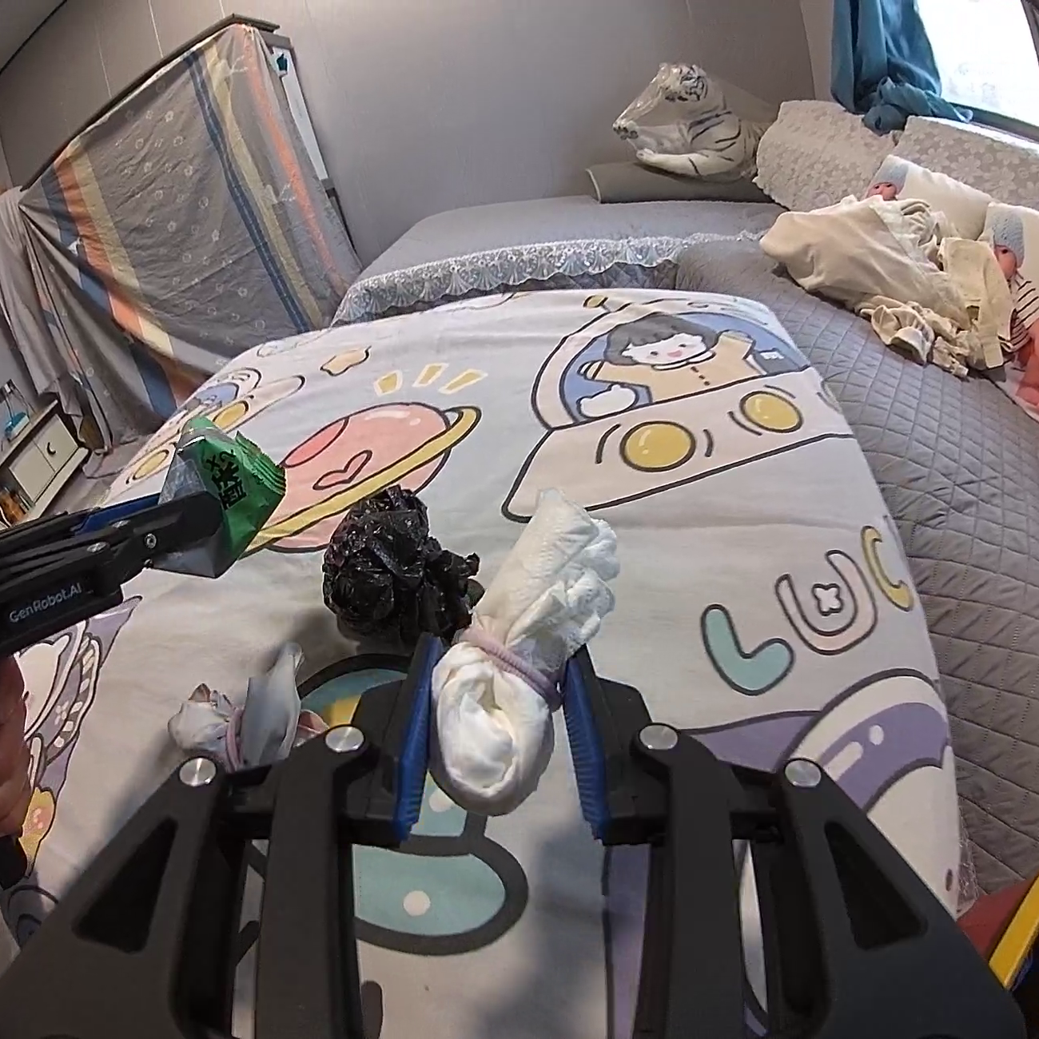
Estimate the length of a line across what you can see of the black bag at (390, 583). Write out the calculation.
Actual span ~ 5.8 cm
Opposite edges: (344, 630), (436, 539)
Span in the image = sqrt((436 - 344)**2 + (630 - 539)**2) = 129 px
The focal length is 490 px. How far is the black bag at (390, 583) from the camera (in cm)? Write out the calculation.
Distance from the camera = focal length * actual span / span in the image = 490 * 5.8 / 129 = 22.0 cm
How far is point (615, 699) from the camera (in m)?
0.09
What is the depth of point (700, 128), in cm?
134.9
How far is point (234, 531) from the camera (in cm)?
18.0
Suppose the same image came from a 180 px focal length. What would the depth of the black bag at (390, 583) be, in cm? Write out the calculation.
Distance from the camera = focal length * actual span / span in the image = 180 * 5.8 / 129 = 8.1 cm
